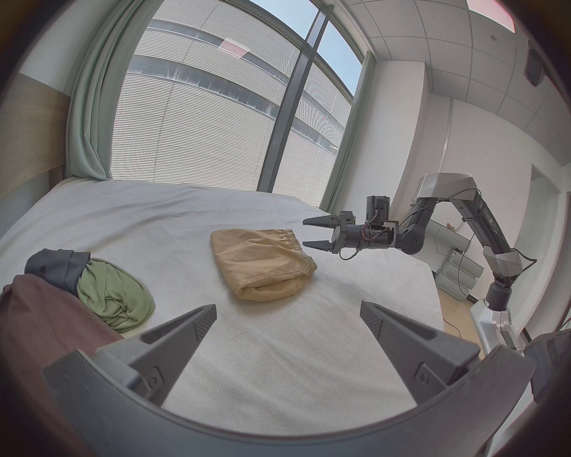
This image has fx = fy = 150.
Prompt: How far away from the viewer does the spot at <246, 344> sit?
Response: Roughly 0.189 m from the viewpoint.

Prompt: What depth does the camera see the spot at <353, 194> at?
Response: The spot at <353, 194> sits about 1.954 m away.

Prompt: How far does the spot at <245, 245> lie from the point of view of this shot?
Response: The spot at <245, 245> sits about 0.360 m away.

